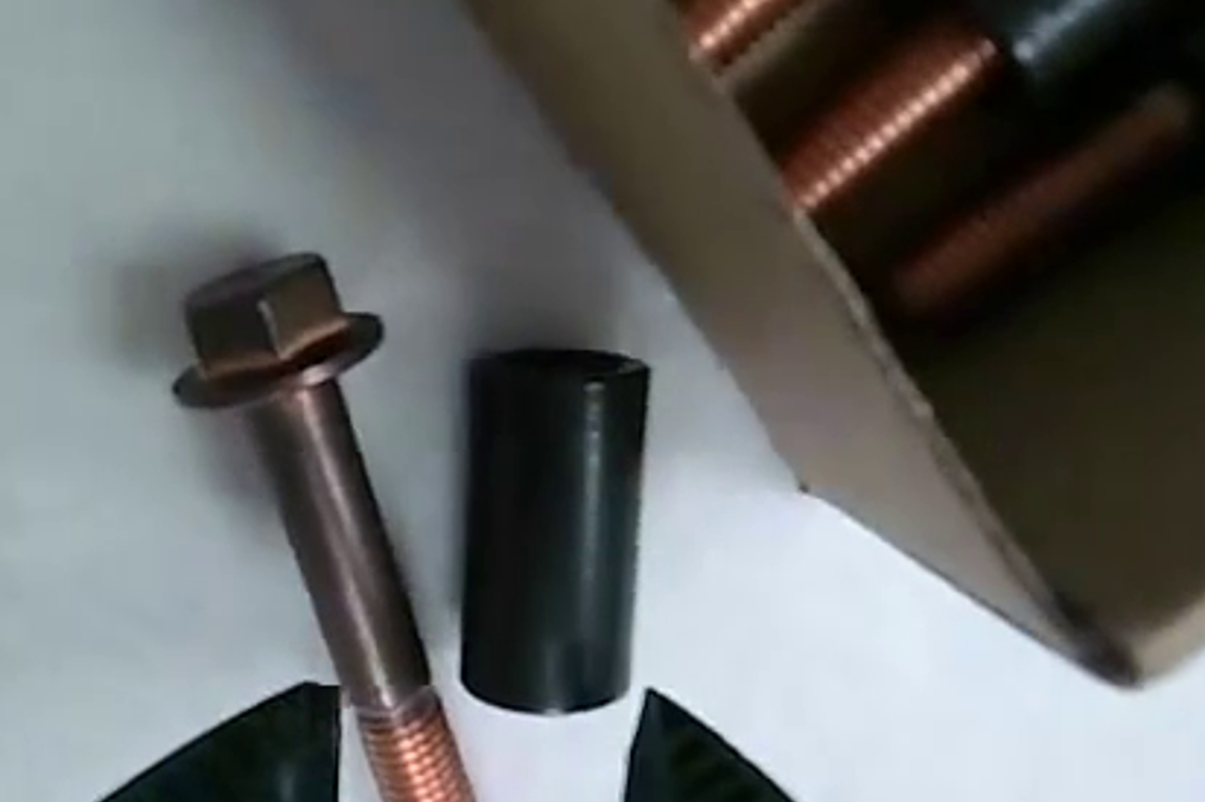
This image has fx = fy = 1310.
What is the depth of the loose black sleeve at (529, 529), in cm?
12.9
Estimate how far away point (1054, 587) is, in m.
0.095
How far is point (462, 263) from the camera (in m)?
0.132
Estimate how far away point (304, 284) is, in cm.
11.7
